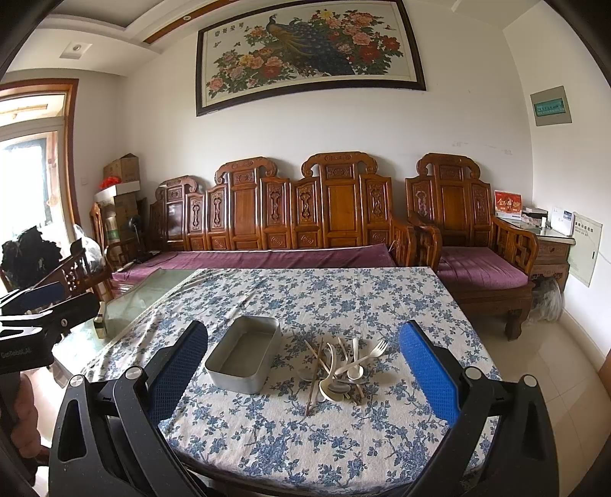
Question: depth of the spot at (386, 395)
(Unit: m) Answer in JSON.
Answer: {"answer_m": 0.379}

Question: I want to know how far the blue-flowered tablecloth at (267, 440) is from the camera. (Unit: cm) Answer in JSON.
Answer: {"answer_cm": 30.9}

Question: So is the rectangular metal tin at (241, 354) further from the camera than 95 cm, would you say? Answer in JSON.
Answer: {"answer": false}

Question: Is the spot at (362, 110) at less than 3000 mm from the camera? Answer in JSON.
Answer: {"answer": true}

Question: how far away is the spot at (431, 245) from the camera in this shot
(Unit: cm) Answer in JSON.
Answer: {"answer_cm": 102.6}

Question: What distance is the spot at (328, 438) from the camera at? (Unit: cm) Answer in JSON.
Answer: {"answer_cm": 30.7}

